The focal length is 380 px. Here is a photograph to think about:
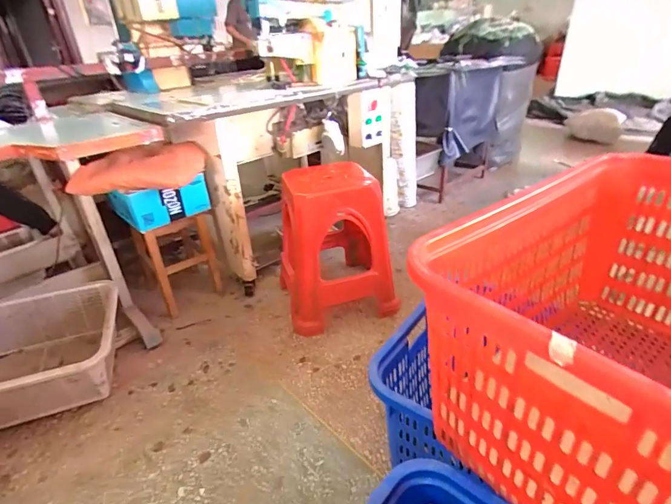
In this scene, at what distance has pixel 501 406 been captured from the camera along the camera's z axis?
1.512 feet

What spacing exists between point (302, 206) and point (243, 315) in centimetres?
54.3

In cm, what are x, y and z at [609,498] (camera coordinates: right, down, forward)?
(27.4, 24.7, 38.5)

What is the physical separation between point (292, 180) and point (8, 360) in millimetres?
1124

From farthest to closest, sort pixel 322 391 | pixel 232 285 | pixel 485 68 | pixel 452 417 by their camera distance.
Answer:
1. pixel 485 68
2. pixel 232 285
3. pixel 322 391
4. pixel 452 417

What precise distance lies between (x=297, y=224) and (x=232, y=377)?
0.54m

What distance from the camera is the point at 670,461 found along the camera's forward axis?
0.32m

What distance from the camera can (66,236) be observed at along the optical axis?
1.78m

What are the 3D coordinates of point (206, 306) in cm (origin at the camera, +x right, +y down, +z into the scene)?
(-54.4, 22.8, 162.1)

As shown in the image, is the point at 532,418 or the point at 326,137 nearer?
the point at 532,418

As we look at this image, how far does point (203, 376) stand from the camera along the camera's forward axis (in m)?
1.25

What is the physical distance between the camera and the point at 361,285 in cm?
139.0

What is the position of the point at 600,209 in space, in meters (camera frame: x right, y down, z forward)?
(0.573, -0.092, 0.832)

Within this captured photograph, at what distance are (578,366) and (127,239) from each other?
1948 millimetres

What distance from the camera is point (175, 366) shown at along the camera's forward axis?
128.8 cm

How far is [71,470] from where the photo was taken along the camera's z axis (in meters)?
1.00

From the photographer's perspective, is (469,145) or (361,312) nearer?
(361,312)

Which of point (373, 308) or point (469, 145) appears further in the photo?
point (469, 145)

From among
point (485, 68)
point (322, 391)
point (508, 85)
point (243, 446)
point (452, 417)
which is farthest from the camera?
point (508, 85)

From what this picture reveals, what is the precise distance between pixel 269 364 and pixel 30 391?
0.65 meters

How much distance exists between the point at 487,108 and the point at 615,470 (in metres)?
2.28

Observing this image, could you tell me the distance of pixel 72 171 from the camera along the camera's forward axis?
1.28 m

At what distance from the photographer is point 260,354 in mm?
1308
